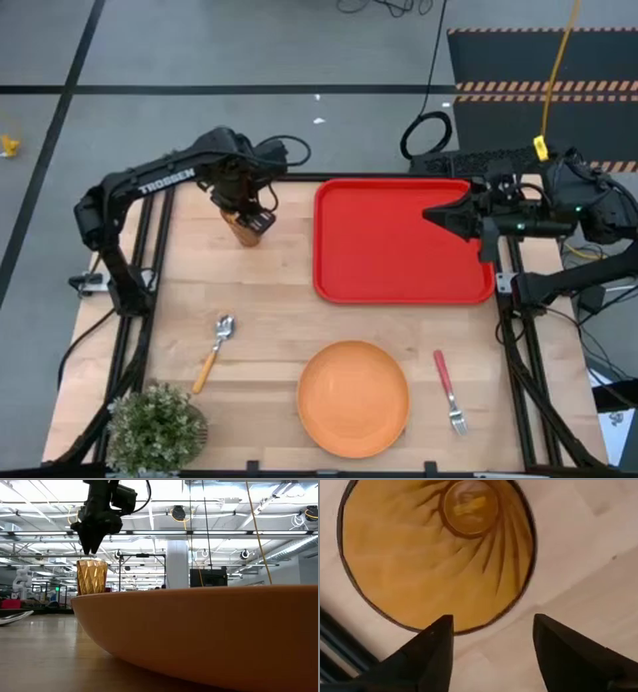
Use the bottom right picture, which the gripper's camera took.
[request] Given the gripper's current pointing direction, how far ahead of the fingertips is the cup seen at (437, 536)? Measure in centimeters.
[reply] 14.6
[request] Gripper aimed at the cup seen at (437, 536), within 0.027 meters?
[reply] no
